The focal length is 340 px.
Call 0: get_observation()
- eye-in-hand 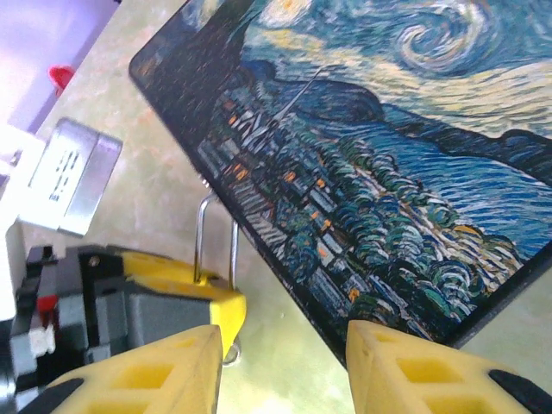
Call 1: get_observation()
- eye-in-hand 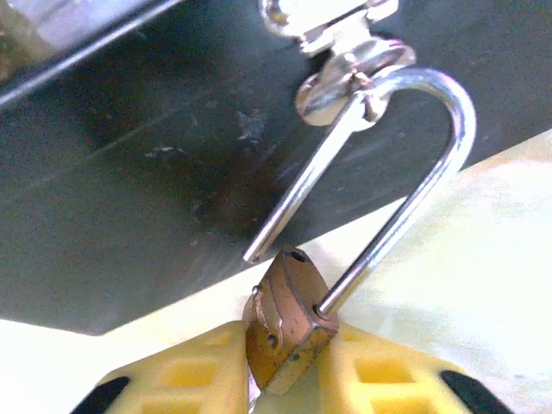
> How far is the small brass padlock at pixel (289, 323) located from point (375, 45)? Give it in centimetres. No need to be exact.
Approximately 6 centimetres
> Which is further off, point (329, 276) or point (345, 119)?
Point (329, 276)
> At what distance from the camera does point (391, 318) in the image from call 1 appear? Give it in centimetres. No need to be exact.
Approximately 9 centimetres
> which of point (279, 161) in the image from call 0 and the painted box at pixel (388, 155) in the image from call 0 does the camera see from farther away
Point (279, 161) in the image from call 0
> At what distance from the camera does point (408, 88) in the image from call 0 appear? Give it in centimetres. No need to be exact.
Approximately 12 centimetres
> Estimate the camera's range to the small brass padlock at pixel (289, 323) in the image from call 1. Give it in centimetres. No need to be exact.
Approximately 8 centimetres
